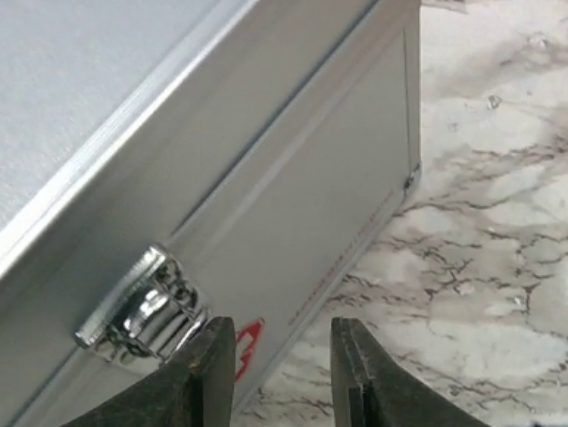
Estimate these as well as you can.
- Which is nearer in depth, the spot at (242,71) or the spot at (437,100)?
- The spot at (242,71).
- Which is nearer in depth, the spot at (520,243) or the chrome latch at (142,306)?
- The chrome latch at (142,306).
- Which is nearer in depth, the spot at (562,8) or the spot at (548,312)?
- The spot at (548,312).
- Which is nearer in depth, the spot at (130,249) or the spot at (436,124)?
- The spot at (130,249).
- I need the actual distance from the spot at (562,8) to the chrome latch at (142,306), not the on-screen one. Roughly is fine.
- 28 cm.
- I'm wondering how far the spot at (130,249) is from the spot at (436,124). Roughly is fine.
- 20 cm.
